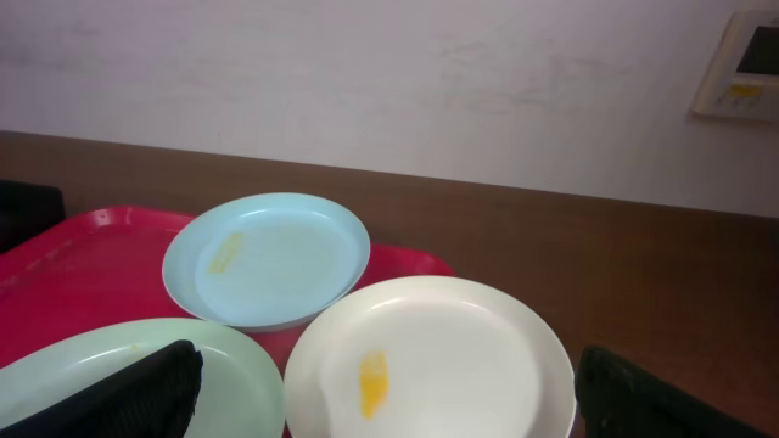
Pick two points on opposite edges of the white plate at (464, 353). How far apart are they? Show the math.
Physical size ≈ 18.5 cm
Opposite edges: (291, 357), (567, 357)
Apparent size = 567 - 291 = 276 px
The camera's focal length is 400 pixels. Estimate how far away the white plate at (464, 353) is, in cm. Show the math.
Depth = focal length * physical size / apparent size = 400 * 18.5 / 276 = 26.8 cm
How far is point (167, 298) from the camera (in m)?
0.345
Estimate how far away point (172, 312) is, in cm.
33.1
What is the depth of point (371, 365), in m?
0.283
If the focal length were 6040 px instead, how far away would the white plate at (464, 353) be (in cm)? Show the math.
Depth = focal length * physical size / apparent size = 6040 * 18.5 / 276 = 404.9 cm
